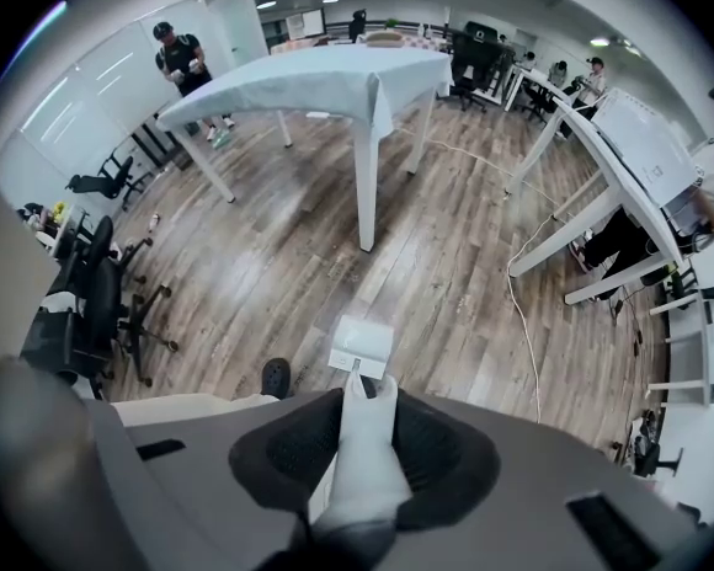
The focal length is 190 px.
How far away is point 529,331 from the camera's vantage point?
29.41 inches

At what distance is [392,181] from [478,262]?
2.435 feet

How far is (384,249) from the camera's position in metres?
0.956

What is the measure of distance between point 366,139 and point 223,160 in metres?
1.876

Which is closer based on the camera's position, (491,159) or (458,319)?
(458,319)

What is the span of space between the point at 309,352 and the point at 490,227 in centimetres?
125.7

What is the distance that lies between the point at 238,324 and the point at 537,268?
175.7 centimetres

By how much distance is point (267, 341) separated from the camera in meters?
0.824

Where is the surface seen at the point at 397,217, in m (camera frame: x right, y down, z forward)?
(0.225, -0.394, 1.026)

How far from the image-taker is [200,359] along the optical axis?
804 mm

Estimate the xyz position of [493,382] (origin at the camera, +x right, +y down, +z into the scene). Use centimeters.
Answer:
(64.2, 45.0, 68.2)

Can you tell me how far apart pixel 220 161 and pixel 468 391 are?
8.551 feet

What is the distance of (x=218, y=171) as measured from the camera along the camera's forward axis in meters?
1.369

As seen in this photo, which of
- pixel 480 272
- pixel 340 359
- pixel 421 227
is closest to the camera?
pixel 340 359

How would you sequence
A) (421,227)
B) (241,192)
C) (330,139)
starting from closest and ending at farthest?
(421,227) → (241,192) → (330,139)

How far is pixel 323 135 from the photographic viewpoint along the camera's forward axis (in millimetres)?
1399

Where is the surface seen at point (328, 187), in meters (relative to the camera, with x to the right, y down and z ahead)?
(-0.191, -0.637, 1.145)

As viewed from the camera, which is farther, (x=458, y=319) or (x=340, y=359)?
(x=458, y=319)

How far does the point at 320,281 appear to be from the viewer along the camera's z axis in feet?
2.998

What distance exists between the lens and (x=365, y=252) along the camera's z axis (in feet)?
3.134

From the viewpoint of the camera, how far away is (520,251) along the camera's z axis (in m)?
0.913

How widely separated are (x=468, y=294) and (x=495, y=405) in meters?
0.565

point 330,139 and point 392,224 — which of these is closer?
point 392,224
